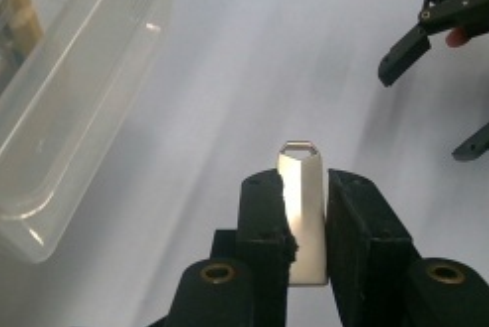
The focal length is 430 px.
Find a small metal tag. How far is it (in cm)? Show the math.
Pixel: (301, 218)
Endpoints: (301, 141), (301, 286)
Size in pixels = 286 - 141 = 145 px
Actual size ~ 3.3 cm
Distance = focal length * actual size / size in pixels = 430 * 3.3 / 145 = 9.8 cm
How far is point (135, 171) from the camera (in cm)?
29.0
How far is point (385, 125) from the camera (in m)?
0.340
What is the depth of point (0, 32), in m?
0.193
